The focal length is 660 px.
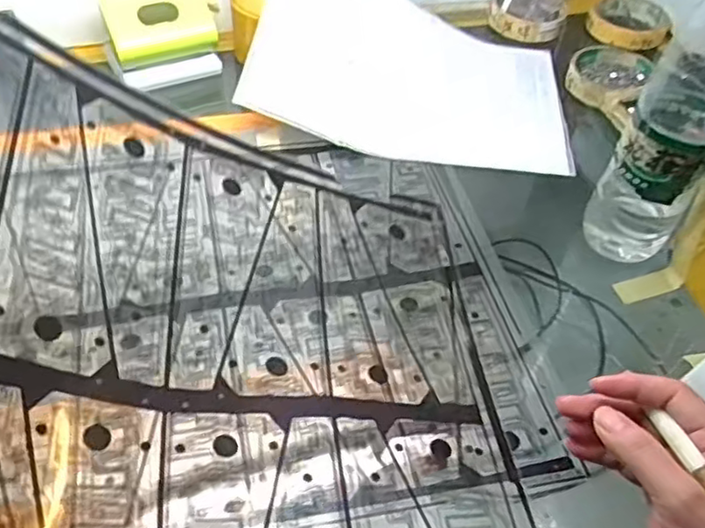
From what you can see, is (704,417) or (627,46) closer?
(704,417)

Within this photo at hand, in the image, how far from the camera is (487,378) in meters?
0.44

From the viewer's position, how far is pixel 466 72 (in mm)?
772

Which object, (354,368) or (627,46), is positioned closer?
(354,368)

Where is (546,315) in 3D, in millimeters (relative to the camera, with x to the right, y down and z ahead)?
(205, 55, 708)

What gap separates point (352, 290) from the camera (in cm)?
44.9

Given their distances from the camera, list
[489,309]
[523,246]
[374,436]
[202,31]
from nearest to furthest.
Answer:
1. [374,436]
2. [489,309]
3. [202,31]
4. [523,246]

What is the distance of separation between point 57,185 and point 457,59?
21.48 inches

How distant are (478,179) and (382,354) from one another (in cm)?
35.3

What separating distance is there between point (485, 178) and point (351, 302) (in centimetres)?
34.6

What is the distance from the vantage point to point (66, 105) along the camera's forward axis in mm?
362

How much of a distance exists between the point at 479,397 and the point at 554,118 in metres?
0.36

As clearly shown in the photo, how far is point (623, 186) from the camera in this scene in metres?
0.49

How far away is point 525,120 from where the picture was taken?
70.8 centimetres

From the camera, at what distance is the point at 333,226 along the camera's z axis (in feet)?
1.58

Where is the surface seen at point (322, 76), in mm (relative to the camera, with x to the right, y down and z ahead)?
(-40, -243, 892)

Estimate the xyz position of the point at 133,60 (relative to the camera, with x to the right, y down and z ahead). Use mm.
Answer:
(-209, -192, 645)

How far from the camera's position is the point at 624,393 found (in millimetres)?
367

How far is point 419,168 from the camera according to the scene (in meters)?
0.60

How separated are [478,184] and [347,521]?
18.87 inches

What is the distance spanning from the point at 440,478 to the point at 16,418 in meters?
0.23

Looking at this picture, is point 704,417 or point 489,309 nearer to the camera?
point 704,417

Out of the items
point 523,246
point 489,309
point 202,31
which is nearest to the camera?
point 489,309
